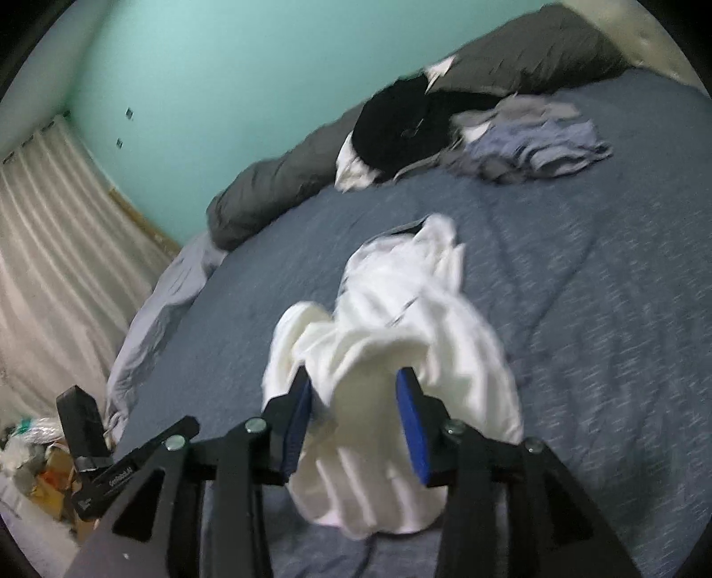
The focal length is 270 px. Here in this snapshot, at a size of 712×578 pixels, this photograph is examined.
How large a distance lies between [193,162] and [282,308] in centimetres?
136.8

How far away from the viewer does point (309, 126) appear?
1.036 metres

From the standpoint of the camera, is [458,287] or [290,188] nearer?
[458,287]

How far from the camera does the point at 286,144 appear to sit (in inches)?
44.03

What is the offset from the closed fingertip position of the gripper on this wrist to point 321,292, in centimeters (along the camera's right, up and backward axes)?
(-5.7, 5.4, -33.0)

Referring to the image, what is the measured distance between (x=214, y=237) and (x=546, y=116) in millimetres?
1316

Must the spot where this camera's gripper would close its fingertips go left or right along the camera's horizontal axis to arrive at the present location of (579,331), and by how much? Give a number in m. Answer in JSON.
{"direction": "right", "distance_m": 0.181}

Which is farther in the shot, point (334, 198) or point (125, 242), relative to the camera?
point (125, 242)

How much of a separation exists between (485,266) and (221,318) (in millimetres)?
667

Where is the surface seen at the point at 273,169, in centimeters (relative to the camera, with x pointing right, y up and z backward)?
(-33.2, 54.5, -98.9)

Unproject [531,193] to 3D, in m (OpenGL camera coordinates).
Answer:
(0.251, 0.156, -0.305)

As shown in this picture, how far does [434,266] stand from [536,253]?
0.122 metres

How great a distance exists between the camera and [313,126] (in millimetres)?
1035

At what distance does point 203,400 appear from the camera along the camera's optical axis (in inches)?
17.76

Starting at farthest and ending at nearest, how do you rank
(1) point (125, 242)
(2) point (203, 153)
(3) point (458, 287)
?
(1) point (125, 242)
(2) point (203, 153)
(3) point (458, 287)

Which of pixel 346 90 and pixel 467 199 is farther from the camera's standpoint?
pixel 346 90

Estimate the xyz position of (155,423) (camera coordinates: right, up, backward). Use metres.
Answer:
(-0.502, -0.303, -0.505)

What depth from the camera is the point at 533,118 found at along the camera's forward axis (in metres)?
0.432

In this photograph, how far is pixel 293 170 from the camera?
2.954 feet

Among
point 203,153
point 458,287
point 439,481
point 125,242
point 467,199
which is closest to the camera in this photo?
point 439,481

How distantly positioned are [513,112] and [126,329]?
86.85 inches

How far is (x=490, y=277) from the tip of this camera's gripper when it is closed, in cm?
21.0

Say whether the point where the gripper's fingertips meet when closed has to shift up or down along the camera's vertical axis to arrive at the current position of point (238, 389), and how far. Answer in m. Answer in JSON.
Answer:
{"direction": "down", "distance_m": 0.108}

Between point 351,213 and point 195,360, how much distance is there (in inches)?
21.25

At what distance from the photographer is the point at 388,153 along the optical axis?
603mm

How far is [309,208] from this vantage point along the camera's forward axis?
87.8 centimetres

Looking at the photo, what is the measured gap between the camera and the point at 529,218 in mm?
282
